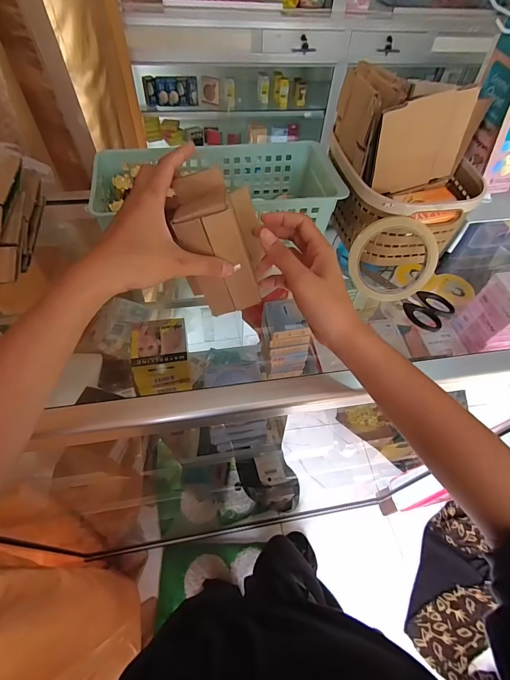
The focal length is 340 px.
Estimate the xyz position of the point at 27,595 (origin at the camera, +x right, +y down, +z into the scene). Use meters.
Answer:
(-0.328, 0.367, 0.492)

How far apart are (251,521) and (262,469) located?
1.585 feet

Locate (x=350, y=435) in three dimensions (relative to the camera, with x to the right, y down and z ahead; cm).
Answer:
(36.9, 36.9, 132.0)

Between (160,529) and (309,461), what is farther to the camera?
(309,461)

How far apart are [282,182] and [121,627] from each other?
0.899m

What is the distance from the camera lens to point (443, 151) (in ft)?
1.272

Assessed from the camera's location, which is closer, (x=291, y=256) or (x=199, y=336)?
(x=291, y=256)

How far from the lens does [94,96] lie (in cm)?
93.9

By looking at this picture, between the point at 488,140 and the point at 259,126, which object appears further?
the point at 259,126

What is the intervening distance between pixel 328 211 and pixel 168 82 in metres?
1.497

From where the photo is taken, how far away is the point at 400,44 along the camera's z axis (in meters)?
1.437

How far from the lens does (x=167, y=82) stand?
1.474 meters

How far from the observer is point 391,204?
37.6 cm

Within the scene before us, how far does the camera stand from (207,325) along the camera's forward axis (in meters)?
0.851

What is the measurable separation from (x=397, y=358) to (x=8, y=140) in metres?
0.611

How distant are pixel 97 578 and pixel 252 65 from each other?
73.68 inches

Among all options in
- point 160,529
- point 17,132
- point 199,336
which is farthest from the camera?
point 160,529

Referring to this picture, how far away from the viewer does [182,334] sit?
546mm

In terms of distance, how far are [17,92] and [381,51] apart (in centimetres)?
158.0

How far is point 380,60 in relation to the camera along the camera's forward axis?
148.3 centimetres

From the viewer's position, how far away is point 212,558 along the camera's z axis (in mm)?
1089

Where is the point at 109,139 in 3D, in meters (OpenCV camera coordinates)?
(-0.438, -0.606, 1.033)

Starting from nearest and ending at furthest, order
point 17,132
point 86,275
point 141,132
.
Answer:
point 86,275 → point 17,132 → point 141,132
